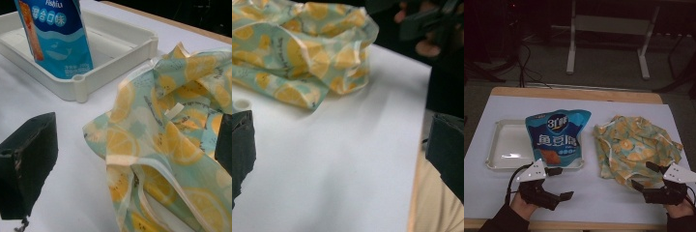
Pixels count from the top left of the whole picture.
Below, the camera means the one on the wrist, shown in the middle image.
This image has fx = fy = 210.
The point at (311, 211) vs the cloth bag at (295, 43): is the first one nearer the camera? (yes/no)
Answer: yes
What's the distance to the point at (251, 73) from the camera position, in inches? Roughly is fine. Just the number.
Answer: 10
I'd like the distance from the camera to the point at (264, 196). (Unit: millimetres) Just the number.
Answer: 162
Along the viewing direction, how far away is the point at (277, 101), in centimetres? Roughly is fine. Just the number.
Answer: 25
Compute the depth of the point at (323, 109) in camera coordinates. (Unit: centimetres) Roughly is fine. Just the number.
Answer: 27
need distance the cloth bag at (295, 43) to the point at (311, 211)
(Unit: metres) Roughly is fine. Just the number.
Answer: 0.18
